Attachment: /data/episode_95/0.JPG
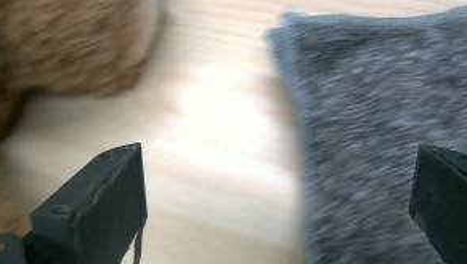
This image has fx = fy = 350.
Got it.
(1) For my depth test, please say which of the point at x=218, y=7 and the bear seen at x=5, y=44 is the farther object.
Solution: Farther: the point at x=218, y=7
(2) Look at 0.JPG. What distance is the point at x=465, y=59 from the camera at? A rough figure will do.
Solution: Approximately 170 mm.
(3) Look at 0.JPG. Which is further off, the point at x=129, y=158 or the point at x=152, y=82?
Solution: the point at x=152, y=82
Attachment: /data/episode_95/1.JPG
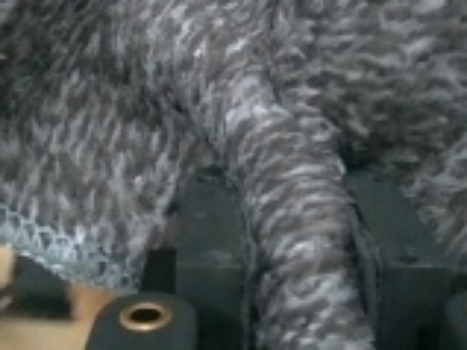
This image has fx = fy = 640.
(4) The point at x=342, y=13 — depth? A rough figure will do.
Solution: Looks like 94 mm.
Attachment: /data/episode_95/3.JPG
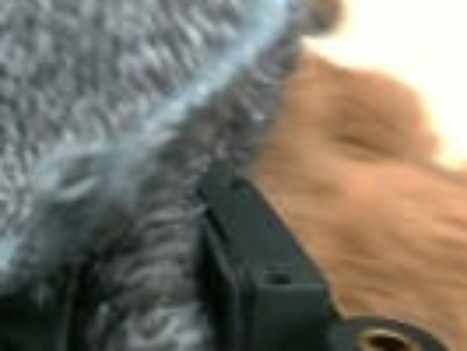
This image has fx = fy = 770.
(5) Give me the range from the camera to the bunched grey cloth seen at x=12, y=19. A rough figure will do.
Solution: Roughly 85 mm from the viewpoint.
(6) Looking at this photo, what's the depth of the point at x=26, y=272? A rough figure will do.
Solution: It's roughly 77 mm from the lens.
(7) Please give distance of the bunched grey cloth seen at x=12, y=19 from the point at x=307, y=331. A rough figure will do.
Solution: About 47 mm apart.
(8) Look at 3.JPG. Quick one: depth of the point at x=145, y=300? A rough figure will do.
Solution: Close to 84 mm.
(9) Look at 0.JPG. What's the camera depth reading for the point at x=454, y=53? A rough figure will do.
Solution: It's about 173 mm away.
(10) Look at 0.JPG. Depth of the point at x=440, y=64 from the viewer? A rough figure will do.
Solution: 172 mm, roughly.
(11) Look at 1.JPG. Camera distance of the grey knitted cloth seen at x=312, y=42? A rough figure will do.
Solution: Its depth is about 96 mm.
